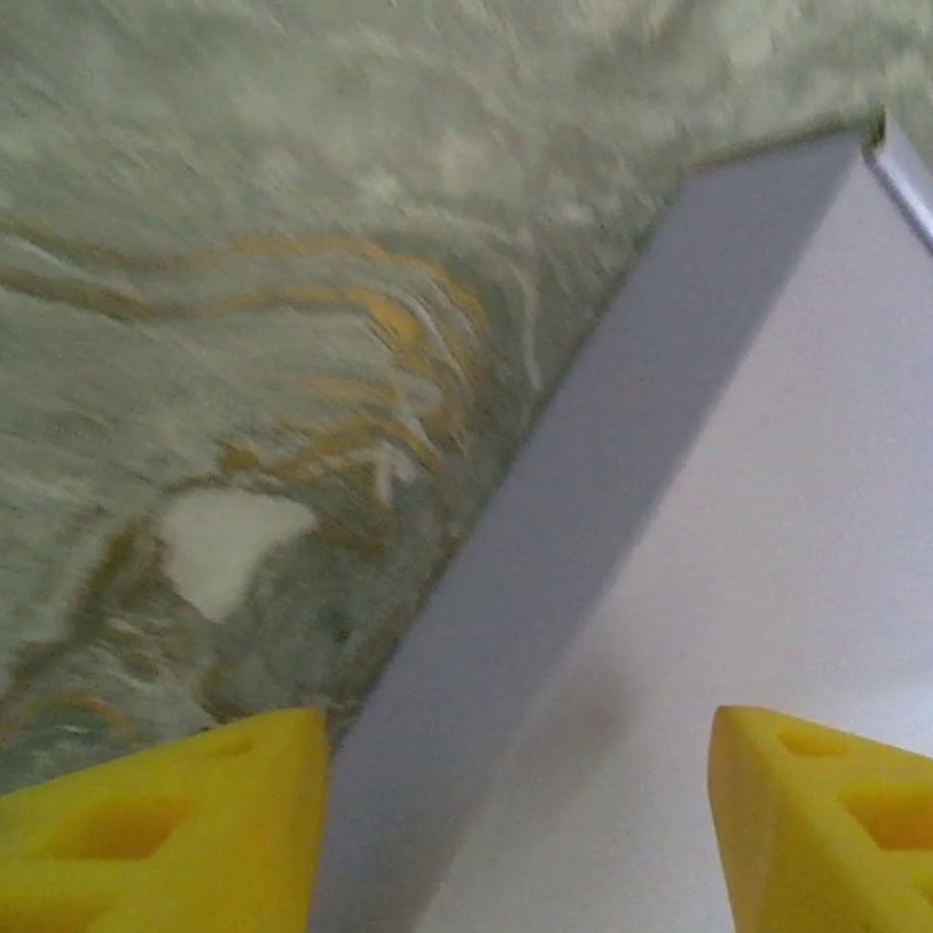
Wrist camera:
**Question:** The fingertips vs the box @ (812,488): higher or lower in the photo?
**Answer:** lower

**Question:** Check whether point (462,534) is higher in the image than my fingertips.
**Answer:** yes

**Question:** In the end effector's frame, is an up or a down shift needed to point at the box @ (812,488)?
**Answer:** up

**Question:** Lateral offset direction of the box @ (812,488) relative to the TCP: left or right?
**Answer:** right

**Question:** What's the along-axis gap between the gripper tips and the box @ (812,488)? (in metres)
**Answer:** about 0.030 m

